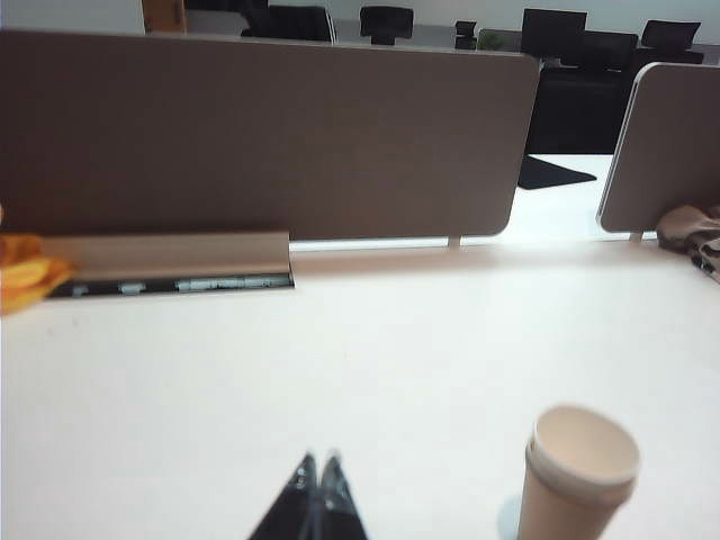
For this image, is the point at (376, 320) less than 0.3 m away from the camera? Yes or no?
no
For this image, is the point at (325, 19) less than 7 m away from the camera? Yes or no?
yes
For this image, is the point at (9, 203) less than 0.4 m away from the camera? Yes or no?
no
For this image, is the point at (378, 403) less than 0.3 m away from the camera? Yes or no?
no
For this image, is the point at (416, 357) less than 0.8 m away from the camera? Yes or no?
yes
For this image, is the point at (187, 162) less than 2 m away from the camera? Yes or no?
yes
